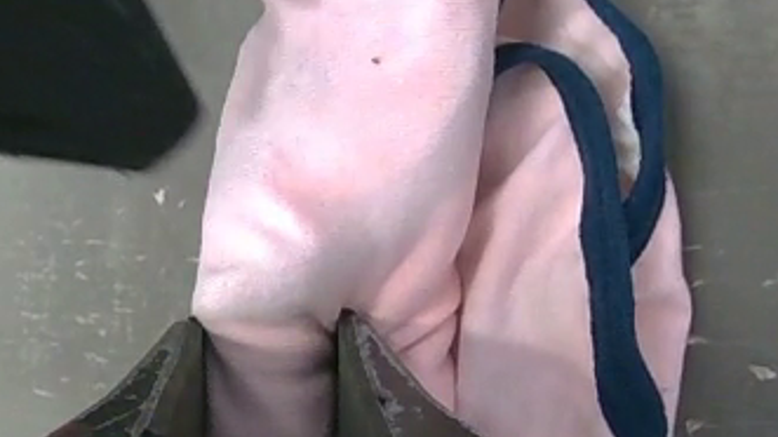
### what sideways move puts the gripper in line with the pink fabric at column 403, row 189? Report lengths in inches.
0.8 inches right.

### What's the approach distance from the fingertips to the pink fabric at column 403, row 189? Report lengths in inches.
0.4 inches.

